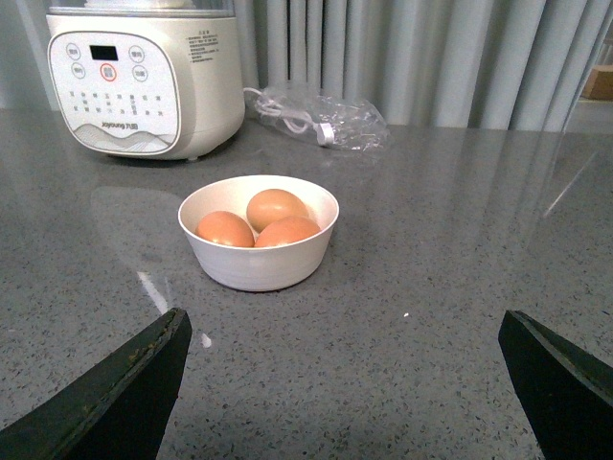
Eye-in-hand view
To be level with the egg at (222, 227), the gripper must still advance 16 cm.
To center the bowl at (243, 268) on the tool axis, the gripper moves 5 cm to the left and 7 cm down.
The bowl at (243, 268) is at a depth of 25 cm.
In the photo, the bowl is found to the left of the gripper.
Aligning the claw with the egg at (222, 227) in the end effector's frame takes 7 cm to the left and 6 cm down.
